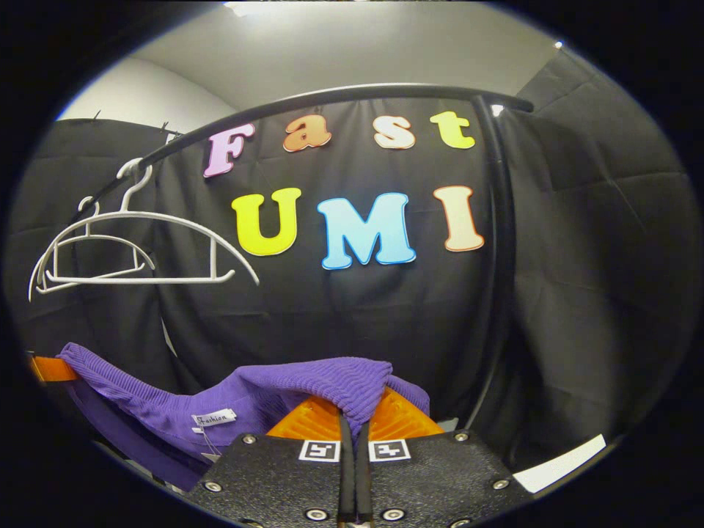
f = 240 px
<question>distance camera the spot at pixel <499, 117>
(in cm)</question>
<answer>73.8 cm.</answer>
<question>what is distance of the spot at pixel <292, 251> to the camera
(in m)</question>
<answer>0.866 m.</answer>
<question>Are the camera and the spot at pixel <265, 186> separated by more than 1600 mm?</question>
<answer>Nope.</answer>
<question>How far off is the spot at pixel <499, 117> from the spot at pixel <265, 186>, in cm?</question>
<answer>116.2 cm.</answer>
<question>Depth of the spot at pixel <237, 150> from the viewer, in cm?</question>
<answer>89.4 cm.</answer>
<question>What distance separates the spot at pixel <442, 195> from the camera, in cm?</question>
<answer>82.3 cm.</answer>
